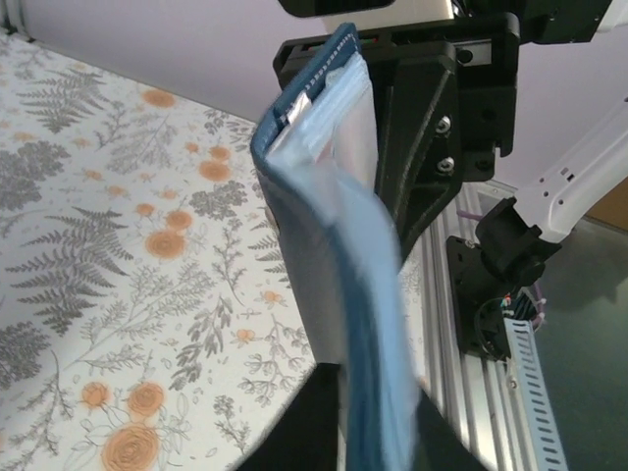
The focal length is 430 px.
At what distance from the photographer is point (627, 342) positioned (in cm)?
59.6

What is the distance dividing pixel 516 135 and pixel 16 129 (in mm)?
751

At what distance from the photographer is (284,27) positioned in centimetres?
66.9

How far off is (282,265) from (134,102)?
34.7 cm

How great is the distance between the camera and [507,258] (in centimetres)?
46.6

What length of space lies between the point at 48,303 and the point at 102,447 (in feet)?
0.47

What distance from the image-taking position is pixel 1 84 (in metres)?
0.59

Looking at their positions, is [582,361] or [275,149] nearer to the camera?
[275,149]

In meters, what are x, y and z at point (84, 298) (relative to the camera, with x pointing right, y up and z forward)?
(-0.215, -0.060, 0.421)

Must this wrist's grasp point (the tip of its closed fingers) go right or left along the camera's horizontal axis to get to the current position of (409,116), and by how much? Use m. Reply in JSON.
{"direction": "right", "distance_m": 0.022}

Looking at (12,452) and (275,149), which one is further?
(12,452)

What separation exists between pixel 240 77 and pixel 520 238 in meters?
0.53

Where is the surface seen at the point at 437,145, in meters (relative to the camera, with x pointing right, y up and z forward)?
(0.049, 0.035, 0.163)

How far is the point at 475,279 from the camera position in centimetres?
53.2

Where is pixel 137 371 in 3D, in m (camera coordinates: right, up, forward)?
(-0.154, -0.120, 0.389)

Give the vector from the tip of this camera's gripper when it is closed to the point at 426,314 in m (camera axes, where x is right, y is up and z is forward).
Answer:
(0.132, -0.066, 0.433)

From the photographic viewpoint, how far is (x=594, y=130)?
1.340 feet

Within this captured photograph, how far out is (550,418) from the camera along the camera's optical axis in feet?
1.54

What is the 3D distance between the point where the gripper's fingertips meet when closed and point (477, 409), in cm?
2.8

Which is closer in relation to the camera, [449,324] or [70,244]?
[70,244]

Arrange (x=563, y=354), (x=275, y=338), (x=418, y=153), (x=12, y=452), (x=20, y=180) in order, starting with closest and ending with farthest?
(x=418, y=153) < (x=12, y=452) < (x=275, y=338) < (x=20, y=180) < (x=563, y=354)

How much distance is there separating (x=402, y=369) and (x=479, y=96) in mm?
132

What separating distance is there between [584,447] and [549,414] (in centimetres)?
4.9

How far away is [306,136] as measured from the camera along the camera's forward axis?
98 millimetres

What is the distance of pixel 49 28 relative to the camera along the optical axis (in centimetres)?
72.1

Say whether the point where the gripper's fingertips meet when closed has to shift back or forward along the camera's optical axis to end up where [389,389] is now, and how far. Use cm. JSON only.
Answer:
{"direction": "back", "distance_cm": 2.3}

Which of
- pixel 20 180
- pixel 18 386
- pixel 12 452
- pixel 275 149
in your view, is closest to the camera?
pixel 275 149
